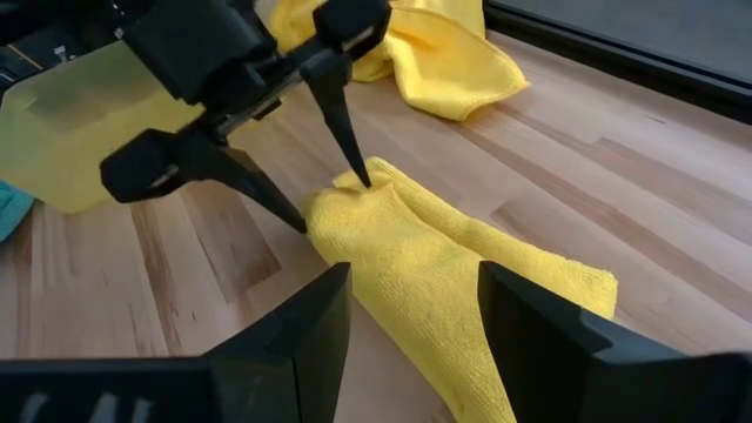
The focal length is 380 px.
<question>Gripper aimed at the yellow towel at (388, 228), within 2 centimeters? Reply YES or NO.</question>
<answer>NO</answer>
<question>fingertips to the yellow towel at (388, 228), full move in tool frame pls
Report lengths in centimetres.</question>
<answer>0.7 centimeters to the left, 4.2 centimeters down, 13.4 centimeters forward</answer>
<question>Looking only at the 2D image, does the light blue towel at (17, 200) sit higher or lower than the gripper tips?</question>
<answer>higher</answer>
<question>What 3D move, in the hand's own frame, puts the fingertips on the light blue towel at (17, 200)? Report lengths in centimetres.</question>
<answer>35.4 centimeters to the left, 5.8 centimeters down, 24.0 centimeters forward</answer>
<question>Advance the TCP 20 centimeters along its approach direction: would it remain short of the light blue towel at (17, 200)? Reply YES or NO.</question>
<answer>YES</answer>
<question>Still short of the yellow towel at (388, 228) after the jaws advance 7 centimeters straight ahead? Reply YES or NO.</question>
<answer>YES</answer>
